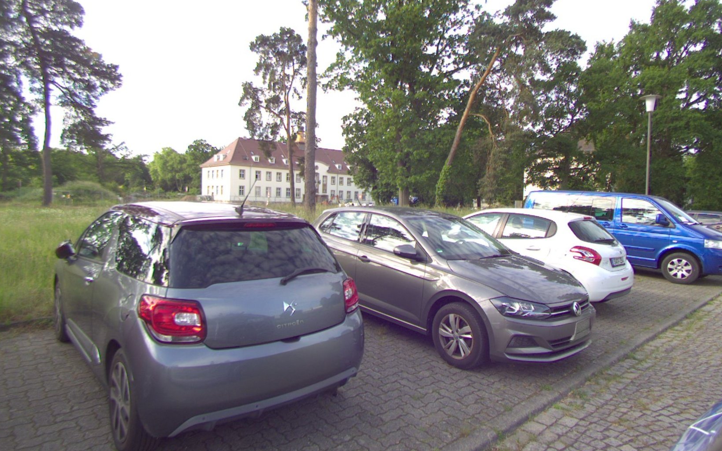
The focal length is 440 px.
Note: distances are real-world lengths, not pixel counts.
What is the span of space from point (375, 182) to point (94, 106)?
1575 inches

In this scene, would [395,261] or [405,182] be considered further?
[405,182]

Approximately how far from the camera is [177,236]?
273 centimetres

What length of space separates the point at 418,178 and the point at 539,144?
13.4m

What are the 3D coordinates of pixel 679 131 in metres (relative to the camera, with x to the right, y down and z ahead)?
(33.99, -9.70, 46.84)

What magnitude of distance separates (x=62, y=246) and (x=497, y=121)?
41061 millimetres

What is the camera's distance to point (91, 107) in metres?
39.7

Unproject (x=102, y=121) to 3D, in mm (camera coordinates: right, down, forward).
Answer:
(-24169, -9341, 40015)

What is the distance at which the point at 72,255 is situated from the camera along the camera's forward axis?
3876 mm

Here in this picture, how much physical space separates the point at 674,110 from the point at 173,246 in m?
57.9

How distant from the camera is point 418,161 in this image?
4801cm

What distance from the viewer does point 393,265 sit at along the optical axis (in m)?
4.87

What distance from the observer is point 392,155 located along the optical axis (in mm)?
42735

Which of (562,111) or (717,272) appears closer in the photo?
(717,272)

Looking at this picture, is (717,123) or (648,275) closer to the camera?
(648,275)

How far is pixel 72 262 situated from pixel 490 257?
13.2 feet

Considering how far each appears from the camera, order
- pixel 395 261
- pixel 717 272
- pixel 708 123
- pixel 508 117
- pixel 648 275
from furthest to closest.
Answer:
1. pixel 708 123
2. pixel 508 117
3. pixel 648 275
4. pixel 717 272
5. pixel 395 261

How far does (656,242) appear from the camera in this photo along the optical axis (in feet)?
32.9

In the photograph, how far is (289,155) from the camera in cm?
5144

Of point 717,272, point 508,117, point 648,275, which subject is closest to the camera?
point 717,272

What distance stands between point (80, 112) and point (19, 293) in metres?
41.0

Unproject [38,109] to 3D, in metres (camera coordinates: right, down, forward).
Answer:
(-26.05, -9.03, 34.49)

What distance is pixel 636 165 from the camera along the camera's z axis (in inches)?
1753
